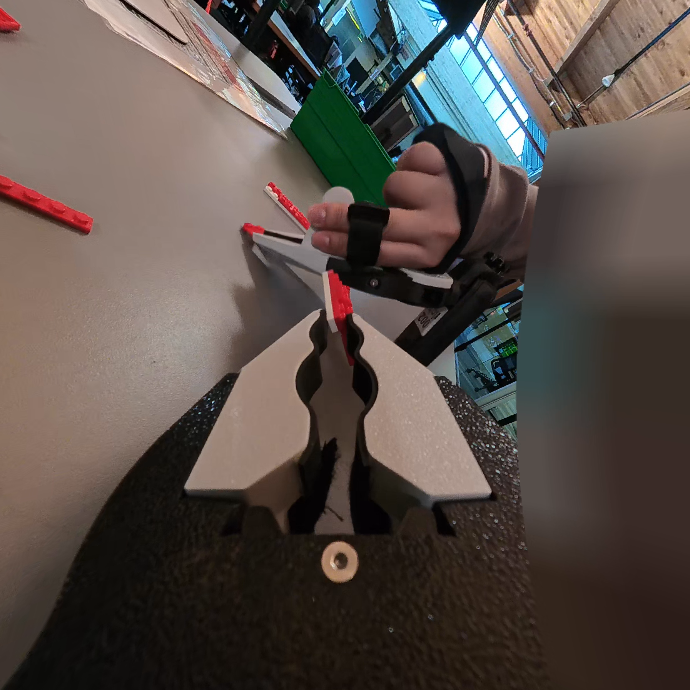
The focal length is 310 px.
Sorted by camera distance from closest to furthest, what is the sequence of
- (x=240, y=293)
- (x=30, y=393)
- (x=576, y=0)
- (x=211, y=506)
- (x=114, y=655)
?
(x=114, y=655), (x=211, y=506), (x=30, y=393), (x=240, y=293), (x=576, y=0)

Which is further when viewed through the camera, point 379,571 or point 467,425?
point 467,425

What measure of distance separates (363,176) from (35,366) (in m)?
0.555

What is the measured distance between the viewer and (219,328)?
16.9 centimetres

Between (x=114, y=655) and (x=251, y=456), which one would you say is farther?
(x=251, y=456)

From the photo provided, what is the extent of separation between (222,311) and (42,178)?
0.307 feet

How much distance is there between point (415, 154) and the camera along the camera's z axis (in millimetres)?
205

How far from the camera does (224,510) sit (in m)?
0.059

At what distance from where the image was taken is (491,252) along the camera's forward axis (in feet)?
0.834

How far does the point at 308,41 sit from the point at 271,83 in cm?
469.0

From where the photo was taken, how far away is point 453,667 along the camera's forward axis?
40 millimetres

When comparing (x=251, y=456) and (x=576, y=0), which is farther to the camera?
(x=576, y=0)

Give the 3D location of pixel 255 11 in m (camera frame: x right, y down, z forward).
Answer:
(-0.525, -1.928, 1.792)

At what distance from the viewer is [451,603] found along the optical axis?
0.046 m

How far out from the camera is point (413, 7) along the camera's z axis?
198.15 inches

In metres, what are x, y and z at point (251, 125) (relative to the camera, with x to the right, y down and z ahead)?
(-0.121, -0.281, 0.396)

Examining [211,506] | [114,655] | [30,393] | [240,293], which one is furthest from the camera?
[240,293]

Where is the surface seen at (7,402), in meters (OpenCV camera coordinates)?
(-0.099, 0.017, 0.087)

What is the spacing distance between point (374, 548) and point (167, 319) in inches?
5.44

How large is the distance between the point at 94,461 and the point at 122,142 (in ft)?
0.628

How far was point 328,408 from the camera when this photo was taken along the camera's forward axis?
0.210m

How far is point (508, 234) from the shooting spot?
252mm

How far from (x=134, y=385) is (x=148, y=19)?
1.366 feet
